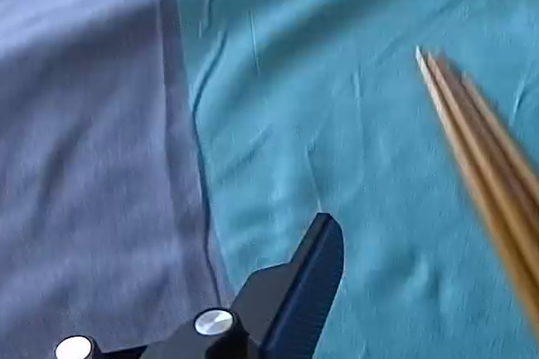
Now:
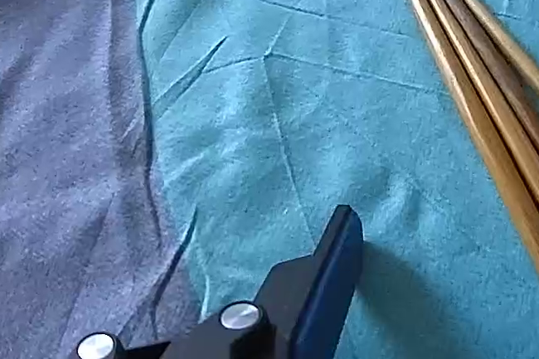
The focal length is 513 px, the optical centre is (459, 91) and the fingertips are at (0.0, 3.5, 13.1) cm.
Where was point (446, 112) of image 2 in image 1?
[463, 203]
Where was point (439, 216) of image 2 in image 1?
[456, 291]
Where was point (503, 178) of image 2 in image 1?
[510, 261]
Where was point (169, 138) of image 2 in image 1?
[225, 213]
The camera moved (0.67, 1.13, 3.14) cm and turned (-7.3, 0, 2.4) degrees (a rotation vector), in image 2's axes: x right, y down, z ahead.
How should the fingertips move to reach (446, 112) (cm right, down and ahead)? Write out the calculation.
Match in image 1: (463, 203)
Lens distortion: too large to triangulate
Depth ≈ 15.8 cm
Right of the camera = (x - centre x) × depth / focal length = (446 - 459) × 15.8 / 513 = -0.4 cm
Down from the camera = (y - centre y) × depth / focal length = (112 - 91) × 15.8 / 513 = 0.6 cm
Offset = (right, down, depth) - fingertips = (-0.4, 0.6, 15.8) - (0.0, 3.5, 13.1) = (-0.4, -2.9, 2.7) cm
Between the fingers? no
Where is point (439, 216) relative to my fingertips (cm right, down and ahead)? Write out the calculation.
Match in image 1: (456, 291)
Lens distortion: noticeable, but triangulation still works here
Without the rotation = (456, 291) rotated by (7.3, 0, -2.4) degrees = (463, 219)
Parallax in x = 463 - 439 = 24 px
Pixels from centre = 463 - 459 = 4 px
Depth = (focal length × move right - pixels from centre × move ahead) / parallax = (513 × 0.67 - 4 × 3.14) / 24 = (343.71 - 12.56) / 24 = 331.15 / 24 = 13.8 cm
Right of the camera = (x - centre x) × depth / focal length = (439 - 459) × 13.8 / 513 = -0.5 cm
Down from the camera = (y - centre y) × depth / focal length = (216 - 91) × 13.8 / 513 = 3.4 cm
Offset = (right, down, depth) - fingertips = (-0.5, 3.4, 13.8) - (0.0, 3.5, 13.1) = (-0.5, -0.1, 0.7) cm
Between the fingers? maybe
